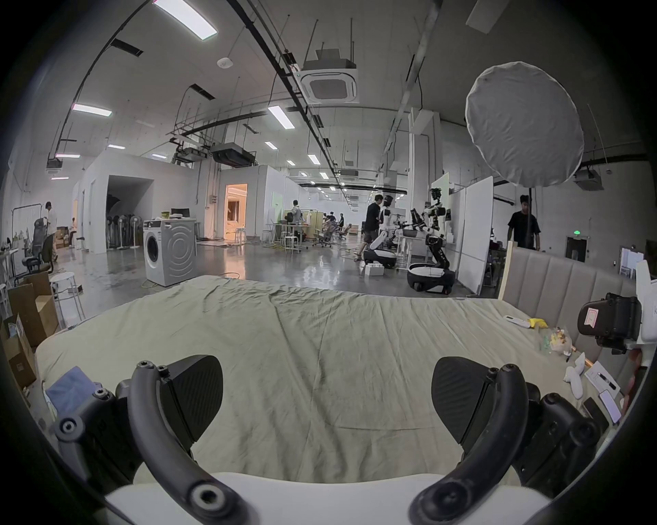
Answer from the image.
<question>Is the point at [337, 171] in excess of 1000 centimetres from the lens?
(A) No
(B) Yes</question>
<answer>A</answer>
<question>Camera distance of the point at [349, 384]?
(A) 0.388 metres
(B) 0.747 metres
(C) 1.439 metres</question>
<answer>A</answer>
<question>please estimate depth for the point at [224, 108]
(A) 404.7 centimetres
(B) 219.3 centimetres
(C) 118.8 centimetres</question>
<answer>A</answer>
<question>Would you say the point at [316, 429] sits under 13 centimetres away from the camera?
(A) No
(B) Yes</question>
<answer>A</answer>
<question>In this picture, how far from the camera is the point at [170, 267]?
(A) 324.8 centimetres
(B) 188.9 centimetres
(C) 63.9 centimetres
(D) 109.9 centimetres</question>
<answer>B</answer>
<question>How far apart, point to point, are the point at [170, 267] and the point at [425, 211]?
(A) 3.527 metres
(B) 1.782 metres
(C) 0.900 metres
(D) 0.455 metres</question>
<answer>A</answer>
